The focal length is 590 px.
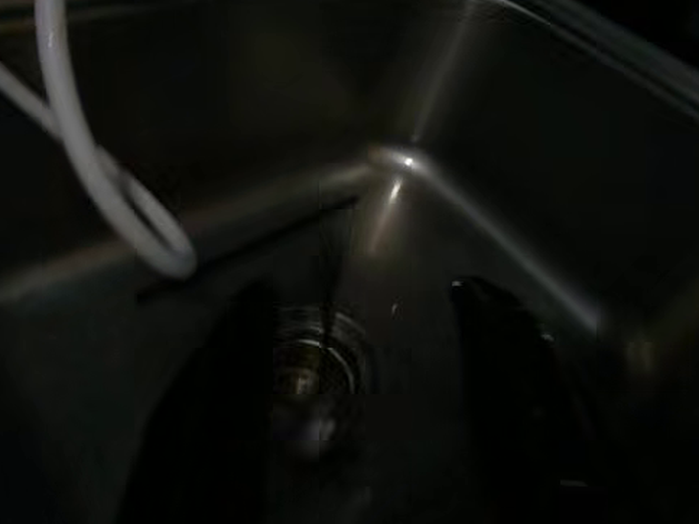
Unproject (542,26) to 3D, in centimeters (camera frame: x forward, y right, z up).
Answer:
(44.4, 14.8, 18.0)

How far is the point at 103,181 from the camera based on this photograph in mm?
224

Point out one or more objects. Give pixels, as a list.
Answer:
- drain (312, 371)

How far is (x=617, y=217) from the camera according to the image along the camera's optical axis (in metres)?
0.451

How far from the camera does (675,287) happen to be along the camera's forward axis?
1.444 feet

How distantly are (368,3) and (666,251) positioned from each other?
0.281m

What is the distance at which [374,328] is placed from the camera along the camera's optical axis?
0.441 metres

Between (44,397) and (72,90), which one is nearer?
(72,90)

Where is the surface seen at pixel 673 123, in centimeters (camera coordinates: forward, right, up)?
(39.9, 21.9, 9.4)

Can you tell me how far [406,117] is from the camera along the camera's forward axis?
1.679ft

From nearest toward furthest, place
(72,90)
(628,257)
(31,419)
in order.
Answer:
(72,90) < (31,419) < (628,257)

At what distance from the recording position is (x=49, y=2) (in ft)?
0.679

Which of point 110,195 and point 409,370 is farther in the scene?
point 409,370

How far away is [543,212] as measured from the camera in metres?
0.494

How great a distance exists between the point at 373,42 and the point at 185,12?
0.533ft

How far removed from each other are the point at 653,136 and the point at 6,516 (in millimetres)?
455

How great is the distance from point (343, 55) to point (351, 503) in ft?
0.999

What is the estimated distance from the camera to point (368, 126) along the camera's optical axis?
1.665ft
